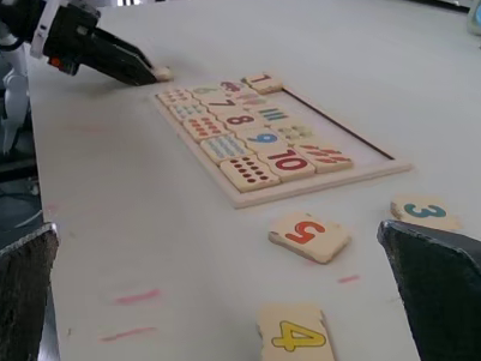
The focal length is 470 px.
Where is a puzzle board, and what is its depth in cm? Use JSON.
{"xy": [204, 119], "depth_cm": 37.3}
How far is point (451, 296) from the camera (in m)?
0.08
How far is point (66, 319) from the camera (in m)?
0.21
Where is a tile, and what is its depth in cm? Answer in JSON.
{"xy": [313, 239], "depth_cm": 23.7}
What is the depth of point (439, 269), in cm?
8.1
